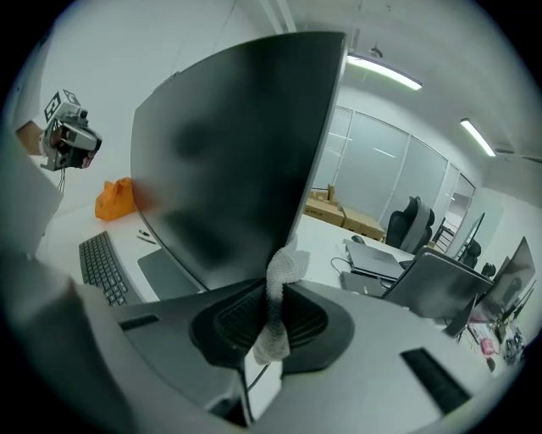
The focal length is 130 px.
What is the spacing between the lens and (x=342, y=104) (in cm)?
176.1

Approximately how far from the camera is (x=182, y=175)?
4.69 inches

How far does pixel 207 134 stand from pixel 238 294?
0.415ft

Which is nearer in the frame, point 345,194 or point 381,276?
point 381,276

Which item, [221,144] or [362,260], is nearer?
[221,144]

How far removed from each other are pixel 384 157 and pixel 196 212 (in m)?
2.962

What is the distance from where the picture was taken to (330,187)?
220.1cm

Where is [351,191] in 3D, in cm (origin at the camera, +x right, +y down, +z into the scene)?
(154.7, -48.6, 225.5)

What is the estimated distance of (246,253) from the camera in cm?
10.4

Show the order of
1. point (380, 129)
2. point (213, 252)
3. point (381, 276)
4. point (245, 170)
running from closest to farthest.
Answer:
1. point (245, 170)
2. point (213, 252)
3. point (381, 276)
4. point (380, 129)

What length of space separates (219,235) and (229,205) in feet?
0.107

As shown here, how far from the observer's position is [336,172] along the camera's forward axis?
7.375 ft

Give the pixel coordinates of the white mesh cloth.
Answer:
(284, 266)

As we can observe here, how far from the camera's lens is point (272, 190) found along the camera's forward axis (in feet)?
0.267

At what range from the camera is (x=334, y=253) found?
0.611m

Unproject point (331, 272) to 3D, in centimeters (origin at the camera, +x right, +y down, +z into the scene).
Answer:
(24.7, 23.7, 48.6)

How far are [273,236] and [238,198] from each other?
38mm

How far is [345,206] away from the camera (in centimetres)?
239.7
